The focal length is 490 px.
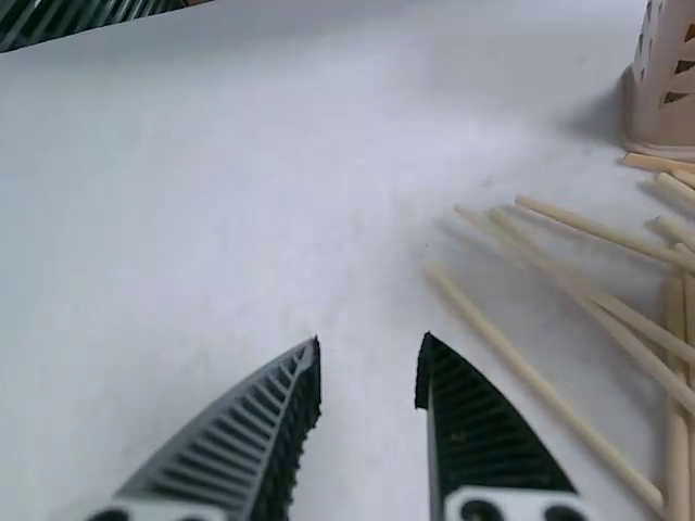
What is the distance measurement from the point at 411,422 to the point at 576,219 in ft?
0.367

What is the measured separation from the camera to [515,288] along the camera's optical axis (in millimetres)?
204

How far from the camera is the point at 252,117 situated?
308 mm

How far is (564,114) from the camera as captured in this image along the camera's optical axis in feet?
0.809

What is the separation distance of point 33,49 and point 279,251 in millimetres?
361

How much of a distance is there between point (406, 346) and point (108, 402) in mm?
137

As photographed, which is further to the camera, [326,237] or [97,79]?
[97,79]

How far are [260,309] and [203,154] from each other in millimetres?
123

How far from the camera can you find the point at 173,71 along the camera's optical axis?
1.176 ft

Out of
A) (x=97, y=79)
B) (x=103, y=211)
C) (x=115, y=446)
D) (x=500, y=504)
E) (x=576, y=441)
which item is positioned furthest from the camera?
(x=97, y=79)

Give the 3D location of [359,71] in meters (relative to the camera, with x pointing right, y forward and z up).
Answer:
(0.008, 0.306, 0.118)

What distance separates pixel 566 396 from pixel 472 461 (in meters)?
0.108

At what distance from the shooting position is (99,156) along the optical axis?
324 mm

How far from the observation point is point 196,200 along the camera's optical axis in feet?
0.917

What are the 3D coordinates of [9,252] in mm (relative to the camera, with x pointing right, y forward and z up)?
(-203, 295, 5)

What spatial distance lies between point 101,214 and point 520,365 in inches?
9.69

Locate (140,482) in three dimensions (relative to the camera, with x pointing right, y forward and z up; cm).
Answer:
(-3.4, 8.2, -3.7)

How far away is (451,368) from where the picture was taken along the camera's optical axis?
117 millimetres

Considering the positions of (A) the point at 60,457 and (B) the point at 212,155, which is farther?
(B) the point at 212,155

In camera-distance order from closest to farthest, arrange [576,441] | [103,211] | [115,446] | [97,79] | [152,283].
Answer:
[576,441]
[115,446]
[152,283]
[103,211]
[97,79]

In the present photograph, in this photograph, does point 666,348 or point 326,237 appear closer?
point 666,348

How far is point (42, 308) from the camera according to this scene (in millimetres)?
262

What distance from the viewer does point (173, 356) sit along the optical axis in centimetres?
22.6
